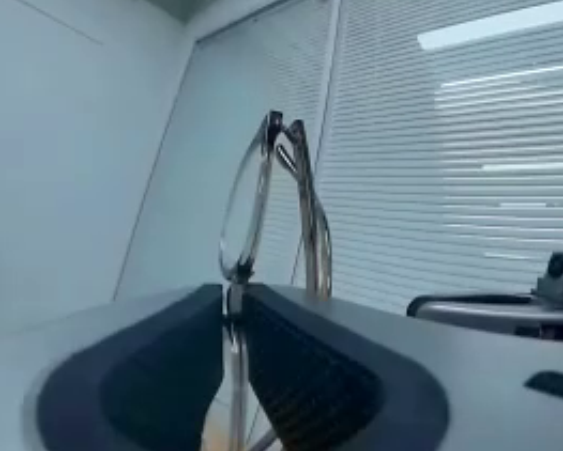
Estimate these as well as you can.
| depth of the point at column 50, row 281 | 1547 millimetres |
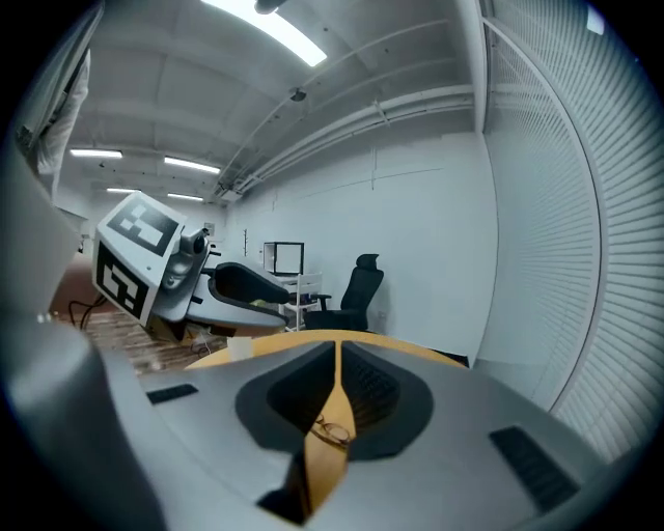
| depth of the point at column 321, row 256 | 2450 millimetres |
